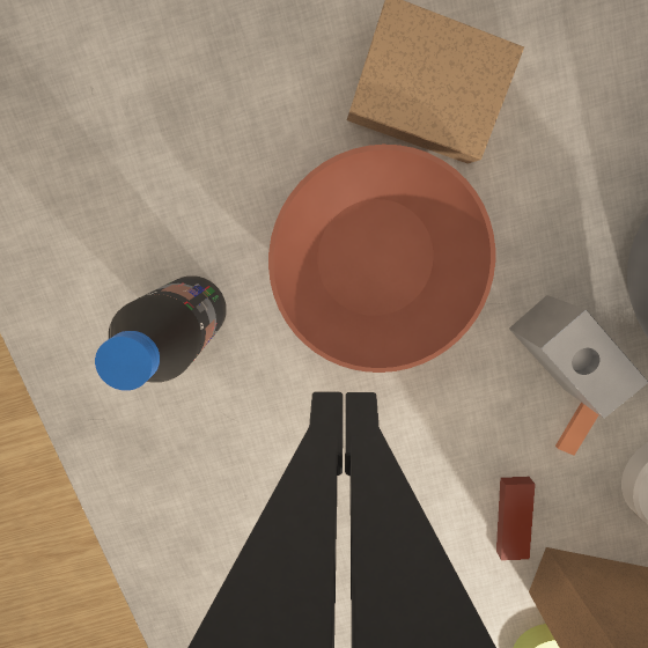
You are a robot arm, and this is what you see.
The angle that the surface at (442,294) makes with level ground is 46 deg.
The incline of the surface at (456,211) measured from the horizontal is 52 deg.
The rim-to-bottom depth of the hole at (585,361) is 1.0 cm.
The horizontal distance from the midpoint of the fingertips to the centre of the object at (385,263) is 4.3 cm.
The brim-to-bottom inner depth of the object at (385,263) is 4.1 cm.
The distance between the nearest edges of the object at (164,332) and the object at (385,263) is 4.6 cm.
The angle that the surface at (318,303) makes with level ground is 46 deg.
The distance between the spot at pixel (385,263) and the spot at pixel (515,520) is 26.3 cm.
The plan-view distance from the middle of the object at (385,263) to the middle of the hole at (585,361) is 16.4 cm.
